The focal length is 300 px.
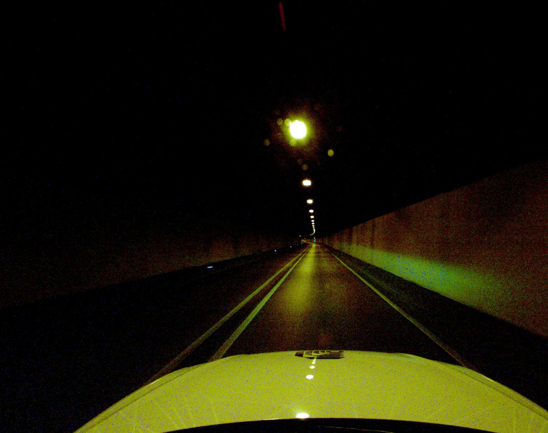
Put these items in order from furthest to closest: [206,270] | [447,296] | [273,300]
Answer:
[206,270], [273,300], [447,296]

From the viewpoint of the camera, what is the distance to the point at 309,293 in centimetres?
874

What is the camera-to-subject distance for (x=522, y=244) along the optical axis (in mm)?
4145

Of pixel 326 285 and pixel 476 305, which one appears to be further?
pixel 326 285

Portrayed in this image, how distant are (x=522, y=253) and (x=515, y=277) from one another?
40cm

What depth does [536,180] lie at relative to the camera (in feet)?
12.9

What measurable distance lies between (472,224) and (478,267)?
891 millimetres

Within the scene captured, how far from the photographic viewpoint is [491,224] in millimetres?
4976

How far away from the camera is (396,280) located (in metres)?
10.1

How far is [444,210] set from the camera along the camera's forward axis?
7031 millimetres

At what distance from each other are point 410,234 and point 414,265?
3.74 feet

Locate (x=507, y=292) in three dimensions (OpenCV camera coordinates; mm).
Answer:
(3875, 1234, 4391)

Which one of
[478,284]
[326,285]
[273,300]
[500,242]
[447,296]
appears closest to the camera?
[500,242]

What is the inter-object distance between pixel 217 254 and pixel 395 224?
11852 mm

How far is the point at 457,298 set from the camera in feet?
19.9

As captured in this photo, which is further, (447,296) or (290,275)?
(290,275)

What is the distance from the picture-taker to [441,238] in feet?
23.0

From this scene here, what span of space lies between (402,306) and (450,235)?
202 cm

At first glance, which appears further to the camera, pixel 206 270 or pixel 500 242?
pixel 206 270

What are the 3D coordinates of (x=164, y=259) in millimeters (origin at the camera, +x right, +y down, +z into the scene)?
(-4476, 1816, 13138)

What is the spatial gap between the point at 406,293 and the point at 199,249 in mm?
11992

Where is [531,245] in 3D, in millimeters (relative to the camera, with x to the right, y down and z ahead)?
(3816, 407, 3907)

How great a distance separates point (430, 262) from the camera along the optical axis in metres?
7.77
